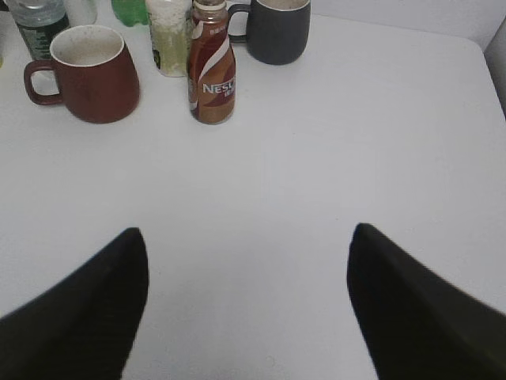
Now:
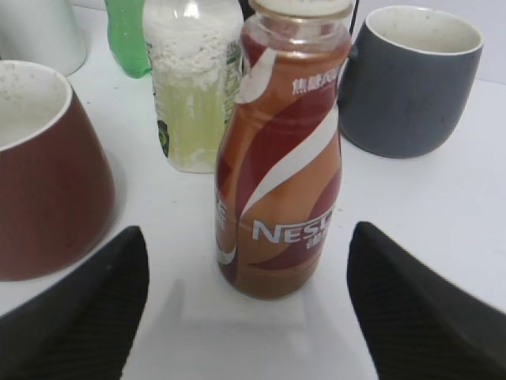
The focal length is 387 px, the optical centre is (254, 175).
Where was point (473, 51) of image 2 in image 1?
[302, 7]
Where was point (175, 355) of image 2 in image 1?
[177, 143]
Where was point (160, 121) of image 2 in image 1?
[155, 50]
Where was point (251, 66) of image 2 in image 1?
[196, 25]
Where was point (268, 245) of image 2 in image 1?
[209, 94]
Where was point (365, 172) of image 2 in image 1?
[261, 72]
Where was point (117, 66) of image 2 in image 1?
[117, 20]
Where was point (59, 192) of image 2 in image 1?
[123, 80]
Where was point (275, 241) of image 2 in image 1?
[211, 92]
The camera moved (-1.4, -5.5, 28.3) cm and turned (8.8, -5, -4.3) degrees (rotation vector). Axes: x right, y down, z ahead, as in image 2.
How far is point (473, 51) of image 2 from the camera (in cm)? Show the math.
Same point in image 1: (302, 7)
Lens distortion: small
Corrected for the turn = (302, 7) rotated by (-8.8, 5, 4.3) degrees = (343, 77)
Shift in x = 343 - 473 = -130 px
Pixels from centre = 343 - 254 = 89 px
Depth = (focal length * move right - pixels from centre * move ahead) / shift = (387 * (-1.4) - 89 * 28.3) / (-130) = (-541.8 - 2518.7) / (-130) = -3060.5 / (-130) = 23.5 cm
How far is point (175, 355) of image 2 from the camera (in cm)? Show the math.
Same point in image 1: (177, 143)
Lens distortion: small
Corrected for the turn = (177, 143) rotated by (-8.8, 5, 4.3) degrees = (212, 198)
Shift in y = 198 - 355 = -157 px
Pixels from centre = 198 - 175 = 23 px
Depth = (focal length * move down - pixels from centre * move ahead) / shift = (387 * (-5.5) - 23 * 28.3) / (-157) = (-2128.5 - 650.9) / (-157) = -2779.4 / (-157) = 17.7 cm
